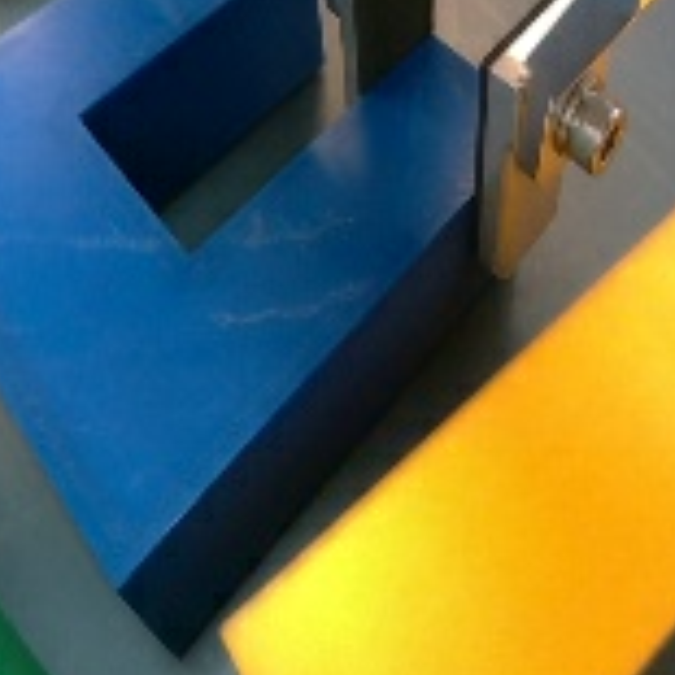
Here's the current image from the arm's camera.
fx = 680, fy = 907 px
If you measured straight from the point at (167, 603) to the point at (498, 241) with a ruler, what would you get? Answer: 2.9 inches
In three-dimensional space, how far apart are the point at (363, 354) and the point at (637, 585)? Answer: 2.1 inches
What's the z-distance of the point at (363, 354) from the camera? Answer: 4.8 inches
depth from camera for the point at (132, 376) Answer: 4.6 inches
Relative to the camera, is the point at (167, 603) nearer than the point at (132, 158)? Answer: Yes
Tell me which of the point at (411, 215) and the point at (637, 585) sits nearer to the lens. Answer: The point at (637, 585)
